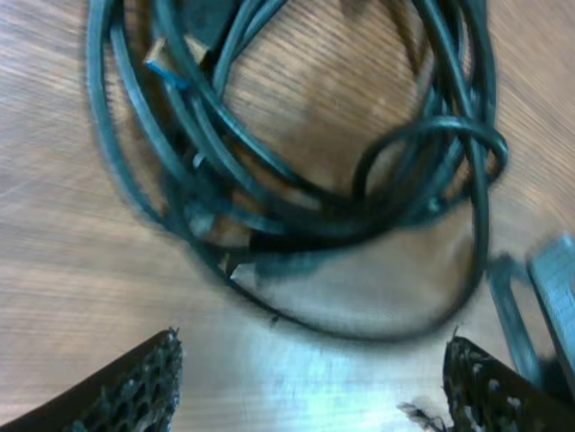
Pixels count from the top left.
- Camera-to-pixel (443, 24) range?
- 14.5cm.
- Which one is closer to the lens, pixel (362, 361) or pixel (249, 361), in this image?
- Pixel (249, 361).
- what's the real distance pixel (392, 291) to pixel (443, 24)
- 13.0cm.
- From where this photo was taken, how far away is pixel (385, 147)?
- 15.9cm.
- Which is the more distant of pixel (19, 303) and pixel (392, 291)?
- Pixel (392, 291).
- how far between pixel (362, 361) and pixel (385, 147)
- 12.1cm.
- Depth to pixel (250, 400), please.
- 18.5cm.
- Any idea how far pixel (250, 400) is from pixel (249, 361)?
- 2.2cm.
